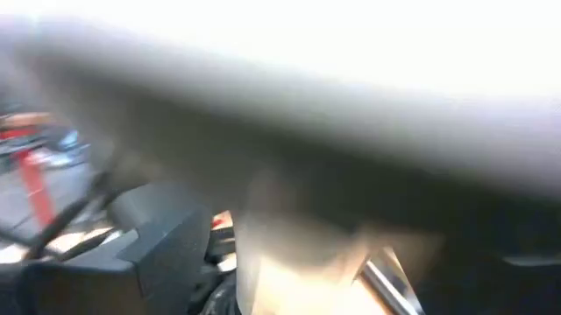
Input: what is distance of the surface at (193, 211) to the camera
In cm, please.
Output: 8.9 centimeters
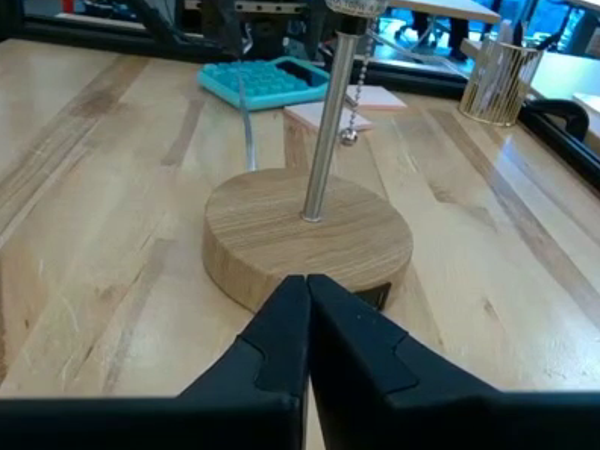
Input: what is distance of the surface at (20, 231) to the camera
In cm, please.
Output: 33.0 centimeters
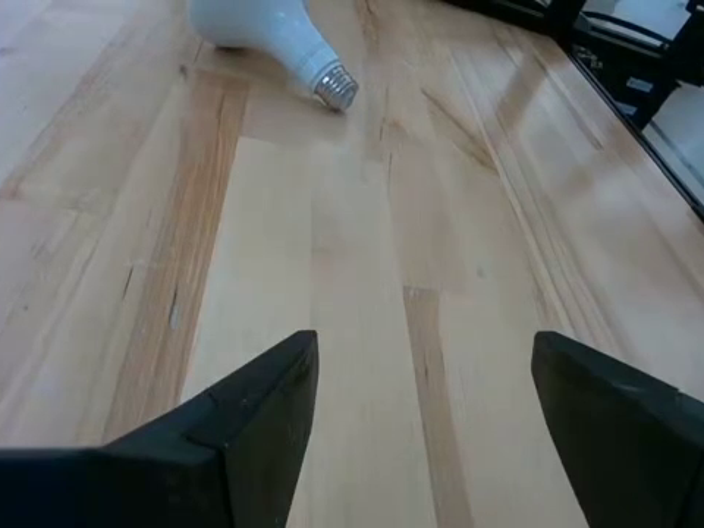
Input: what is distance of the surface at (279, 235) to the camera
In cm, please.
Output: 24.7 centimeters
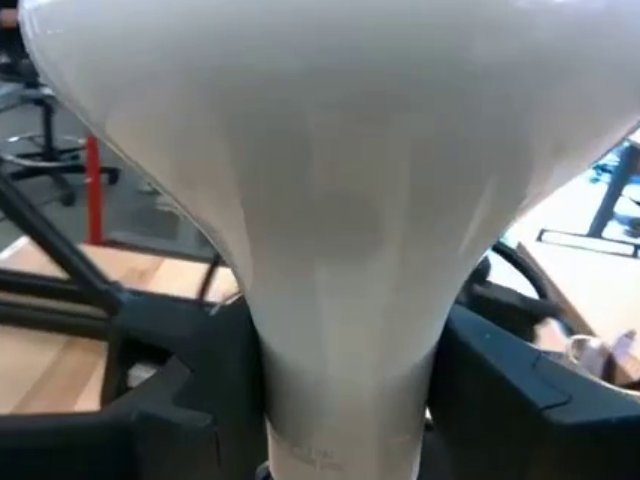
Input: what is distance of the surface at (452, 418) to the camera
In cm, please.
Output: 8.4 centimeters
